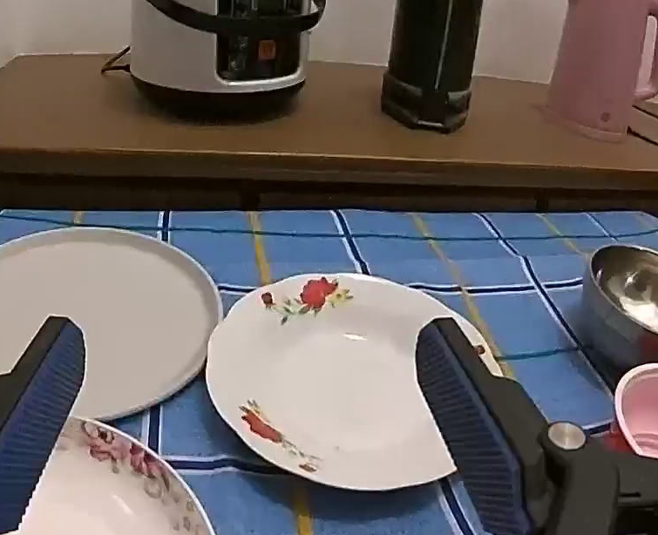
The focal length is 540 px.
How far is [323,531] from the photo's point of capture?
9.60 inches

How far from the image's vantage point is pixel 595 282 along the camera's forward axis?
14.17 inches

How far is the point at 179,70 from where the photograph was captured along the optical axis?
50.6 centimetres

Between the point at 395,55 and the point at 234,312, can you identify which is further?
the point at 395,55

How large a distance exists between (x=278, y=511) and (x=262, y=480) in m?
0.020

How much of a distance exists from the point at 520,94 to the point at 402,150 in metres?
0.431

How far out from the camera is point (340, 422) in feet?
1.002

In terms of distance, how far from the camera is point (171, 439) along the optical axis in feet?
0.897

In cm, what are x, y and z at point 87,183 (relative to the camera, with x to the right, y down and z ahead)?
(-23.5, -7.8, 47.8)

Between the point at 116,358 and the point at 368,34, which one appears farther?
the point at 368,34

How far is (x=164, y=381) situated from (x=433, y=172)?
14.16 inches

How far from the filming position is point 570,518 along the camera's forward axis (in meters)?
0.063

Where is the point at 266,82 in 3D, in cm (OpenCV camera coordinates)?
(-6.4, -19.5, 53.8)

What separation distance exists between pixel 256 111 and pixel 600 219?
43.2 centimetres

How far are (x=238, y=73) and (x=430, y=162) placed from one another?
0.220 meters

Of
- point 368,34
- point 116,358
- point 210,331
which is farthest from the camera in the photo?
point 368,34

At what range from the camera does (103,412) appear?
27.1 cm

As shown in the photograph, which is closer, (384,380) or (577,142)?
(384,380)

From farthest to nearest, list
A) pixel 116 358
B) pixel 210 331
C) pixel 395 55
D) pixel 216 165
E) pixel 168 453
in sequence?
pixel 395 55, pixel 216 165, pixel 210 331, pixel 116 358, pixel 168 453

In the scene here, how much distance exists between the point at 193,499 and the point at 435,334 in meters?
0.162

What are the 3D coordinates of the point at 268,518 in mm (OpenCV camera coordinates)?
(-25, 126, 245)

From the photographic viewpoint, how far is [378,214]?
520mm

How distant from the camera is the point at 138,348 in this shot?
32.9cm
